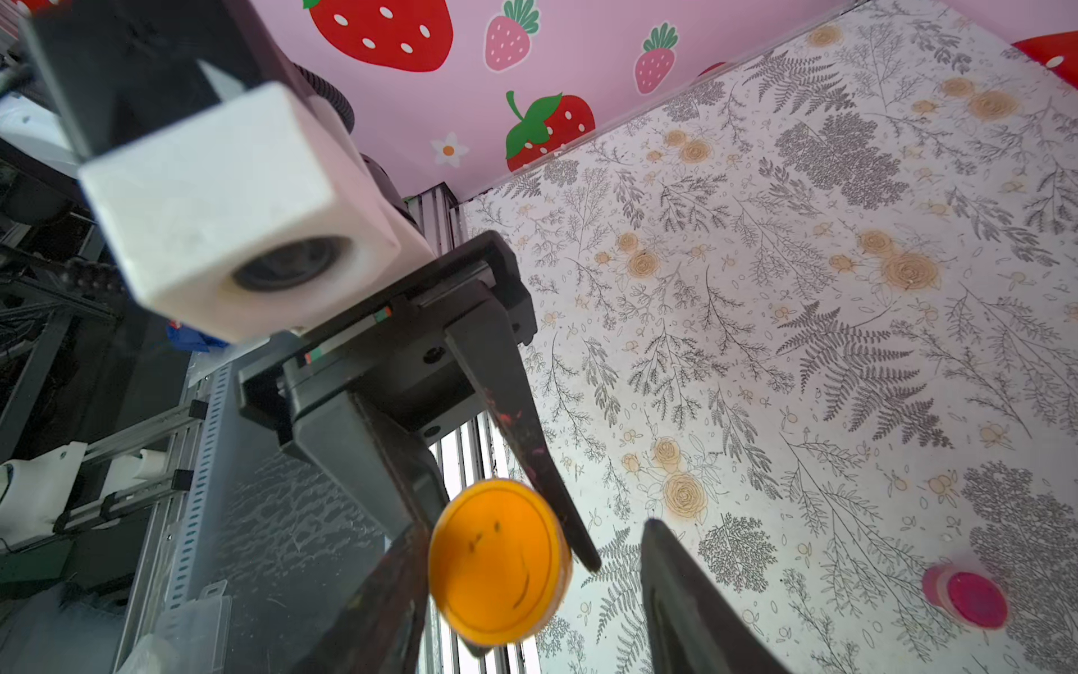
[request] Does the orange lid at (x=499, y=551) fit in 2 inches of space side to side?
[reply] yes
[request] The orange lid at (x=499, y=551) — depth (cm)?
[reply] Maybe 8.5 centimeters.
